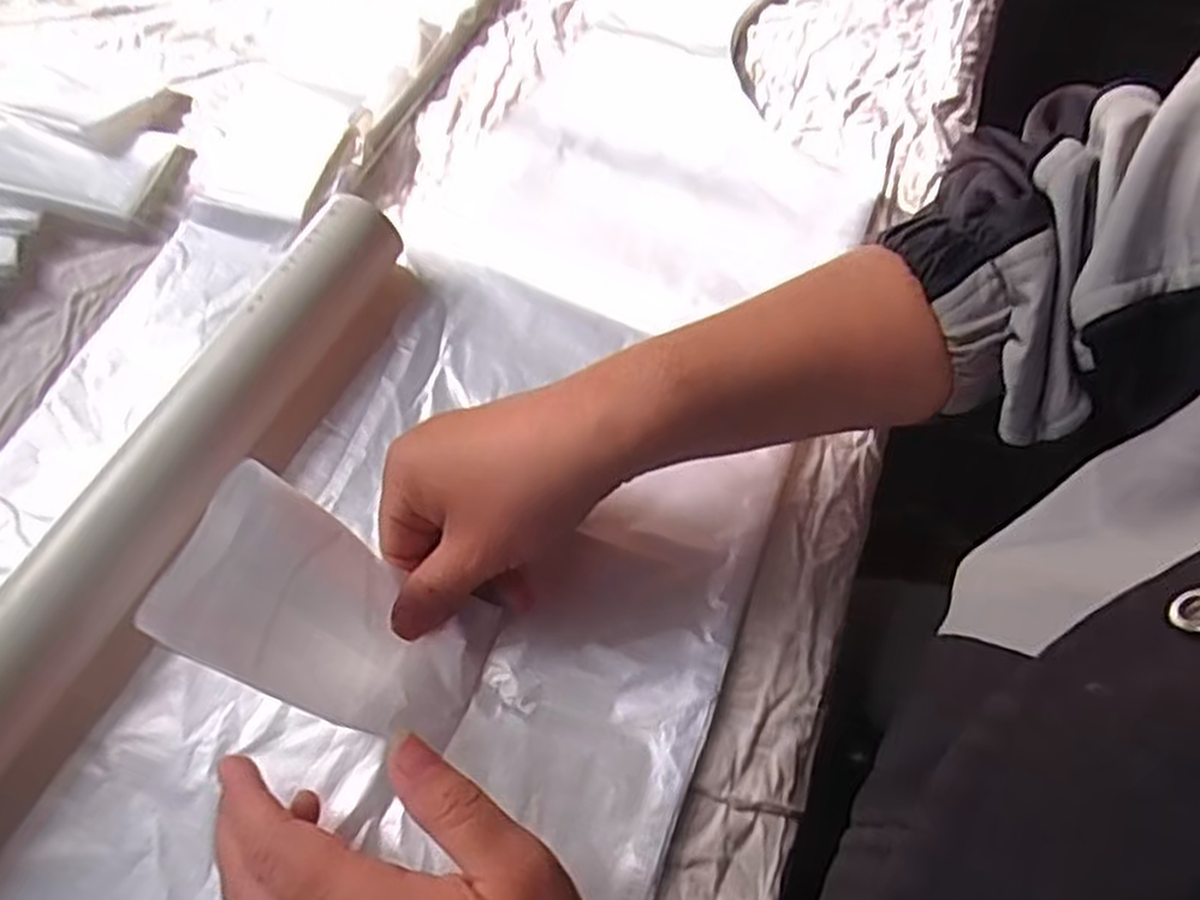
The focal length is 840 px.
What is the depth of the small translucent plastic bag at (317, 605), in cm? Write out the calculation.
Endpoints: (187, 541), (467, 709)
Actual span ~ 11.2 cm
Apparent span = sqrt((467 - 187)**2 + (709 - 541)**2) = 327 px
Distance = focal length * actual span / apparent span = 840 * 11.2 / 327 = 28.8 cm
